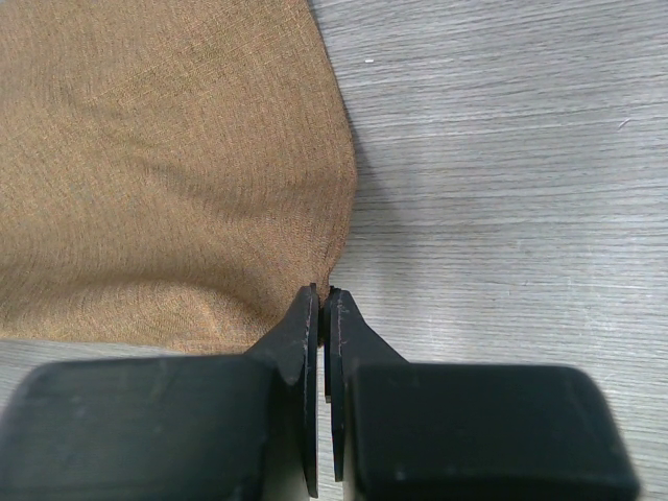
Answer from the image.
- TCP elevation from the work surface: 3 inches
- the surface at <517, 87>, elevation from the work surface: 0 inches
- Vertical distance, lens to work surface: 9 inches
